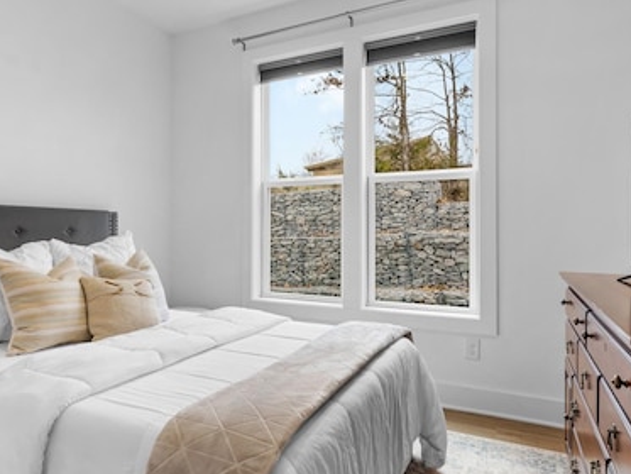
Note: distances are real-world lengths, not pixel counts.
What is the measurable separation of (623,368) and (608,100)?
2295 mm

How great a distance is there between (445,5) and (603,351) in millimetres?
2558

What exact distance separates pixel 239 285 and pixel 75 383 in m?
2.34

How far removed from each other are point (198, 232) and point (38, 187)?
1314 mm

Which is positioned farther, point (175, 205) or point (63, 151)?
point (175, 205)

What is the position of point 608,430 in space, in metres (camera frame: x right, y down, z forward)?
(0.66, 0.45, 1.24)

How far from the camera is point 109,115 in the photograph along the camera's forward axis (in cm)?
349

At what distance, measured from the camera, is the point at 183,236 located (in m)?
4.05

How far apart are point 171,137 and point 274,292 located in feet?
4.99

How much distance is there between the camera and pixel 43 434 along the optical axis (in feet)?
4.37

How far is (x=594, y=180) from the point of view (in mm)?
2974

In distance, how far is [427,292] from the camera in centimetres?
344

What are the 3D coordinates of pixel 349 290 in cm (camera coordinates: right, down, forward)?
(21, 36, 350)

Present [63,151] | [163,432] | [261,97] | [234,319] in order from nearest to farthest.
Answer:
[163,432] < [234,319] < [63,151] < [261,97]

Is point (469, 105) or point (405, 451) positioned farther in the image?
point (469, 105)

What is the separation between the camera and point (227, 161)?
390cm

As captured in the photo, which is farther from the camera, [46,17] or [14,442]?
[46,17]

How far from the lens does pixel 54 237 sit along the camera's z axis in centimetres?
291

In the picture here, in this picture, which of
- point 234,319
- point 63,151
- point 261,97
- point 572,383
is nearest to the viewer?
point 572,383

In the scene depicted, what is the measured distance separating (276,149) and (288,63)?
2.06 feet

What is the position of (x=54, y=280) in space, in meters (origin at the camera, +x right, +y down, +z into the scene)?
(-1.18, 0.20, 2.18)

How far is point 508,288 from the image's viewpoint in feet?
10.3

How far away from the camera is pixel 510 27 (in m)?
3.13
